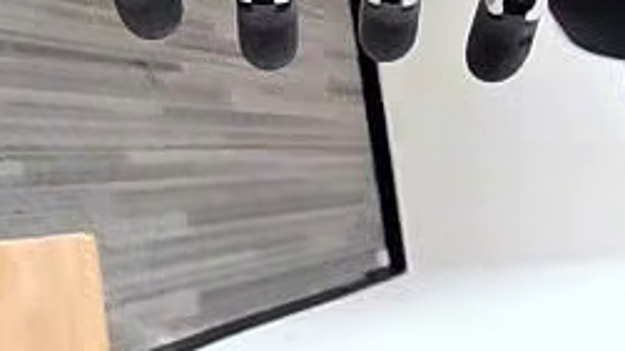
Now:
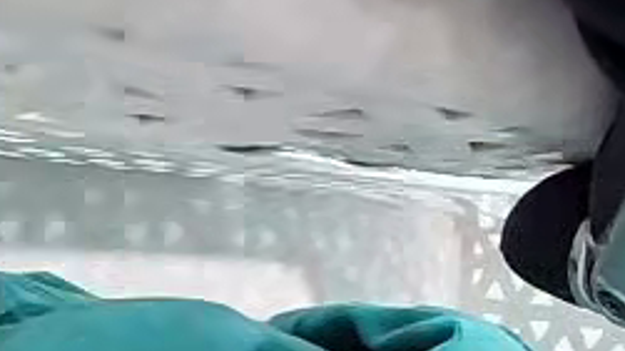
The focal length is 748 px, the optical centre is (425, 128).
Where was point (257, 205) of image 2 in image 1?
out of view
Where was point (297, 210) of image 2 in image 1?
out of view
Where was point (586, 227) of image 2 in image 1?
on the gripper
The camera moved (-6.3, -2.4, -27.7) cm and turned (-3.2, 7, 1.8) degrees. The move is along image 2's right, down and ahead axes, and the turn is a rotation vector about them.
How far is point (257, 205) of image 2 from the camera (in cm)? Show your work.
Same point in image 1: out of view, so can't triangulate
Depth by eye ≈ 25.4 cm
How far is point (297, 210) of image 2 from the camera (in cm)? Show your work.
Same point in image 1: out of view, so can't triangulate
Depth by eye ≈ 26.3 cm
